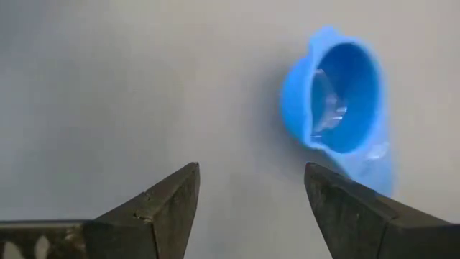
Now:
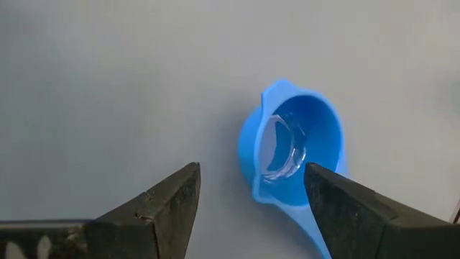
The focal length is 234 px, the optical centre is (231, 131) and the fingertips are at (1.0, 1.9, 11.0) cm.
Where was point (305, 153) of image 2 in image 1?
[346, 106]
